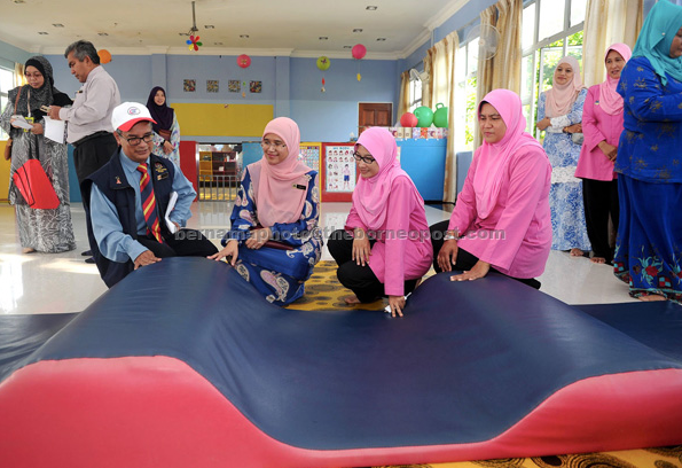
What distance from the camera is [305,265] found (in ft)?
7.52

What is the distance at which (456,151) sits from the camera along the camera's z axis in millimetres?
7703

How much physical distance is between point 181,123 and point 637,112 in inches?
421

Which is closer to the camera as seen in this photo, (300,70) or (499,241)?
(499,241)

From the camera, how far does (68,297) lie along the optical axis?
96.0 inches

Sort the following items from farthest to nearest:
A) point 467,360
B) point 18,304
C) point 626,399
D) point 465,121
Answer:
point 465,121
point 18,304
point 467,360
point 626,399

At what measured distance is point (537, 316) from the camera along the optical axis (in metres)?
1.38

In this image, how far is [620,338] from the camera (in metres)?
1.27

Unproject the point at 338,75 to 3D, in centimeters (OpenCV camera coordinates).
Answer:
(-6, -381, 1176)

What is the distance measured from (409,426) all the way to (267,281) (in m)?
1.25

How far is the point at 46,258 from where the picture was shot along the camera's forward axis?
11.1 feet

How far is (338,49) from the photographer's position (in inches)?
447

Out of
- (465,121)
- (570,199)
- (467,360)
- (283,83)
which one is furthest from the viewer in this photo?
(283,83)

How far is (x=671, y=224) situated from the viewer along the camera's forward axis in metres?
2.40

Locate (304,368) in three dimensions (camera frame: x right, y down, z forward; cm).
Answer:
(-11, 39, 143)

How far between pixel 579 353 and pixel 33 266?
3.20m

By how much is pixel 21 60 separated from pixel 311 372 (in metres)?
12.3

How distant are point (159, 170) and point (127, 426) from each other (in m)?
1.23

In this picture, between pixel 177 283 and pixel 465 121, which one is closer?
pixel 177 283

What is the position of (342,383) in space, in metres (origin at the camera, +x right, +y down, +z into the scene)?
(0.00, 0.41, 1.35)

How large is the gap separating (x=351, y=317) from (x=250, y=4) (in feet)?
24.5

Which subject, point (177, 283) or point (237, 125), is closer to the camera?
point (177, 283)

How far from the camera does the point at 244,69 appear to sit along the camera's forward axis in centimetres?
1141
